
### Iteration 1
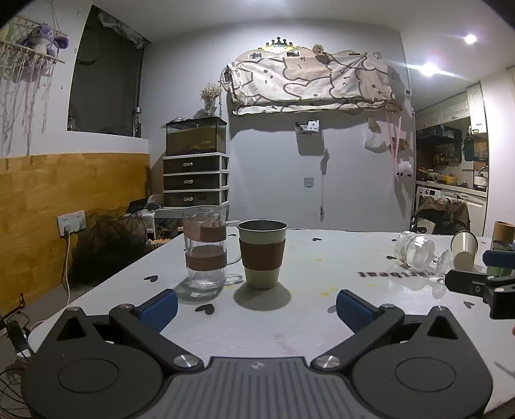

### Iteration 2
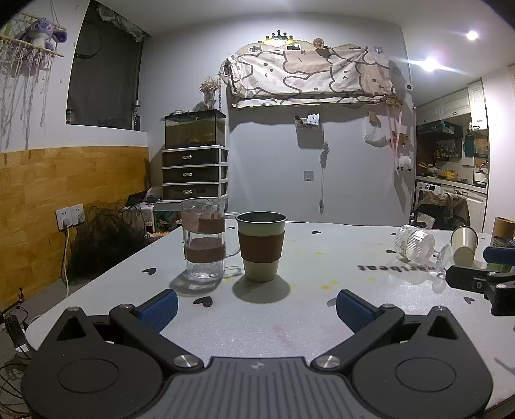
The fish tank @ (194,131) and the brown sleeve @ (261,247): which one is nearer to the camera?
brown sleeve

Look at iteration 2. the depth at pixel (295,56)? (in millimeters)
1090

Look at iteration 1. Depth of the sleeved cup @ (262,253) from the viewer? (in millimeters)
373

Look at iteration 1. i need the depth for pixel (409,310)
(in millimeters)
304

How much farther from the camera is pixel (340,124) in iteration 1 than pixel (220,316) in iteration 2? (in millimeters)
891

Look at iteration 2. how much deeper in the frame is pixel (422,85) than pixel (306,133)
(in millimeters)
542

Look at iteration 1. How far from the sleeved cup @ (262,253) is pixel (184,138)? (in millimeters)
1061

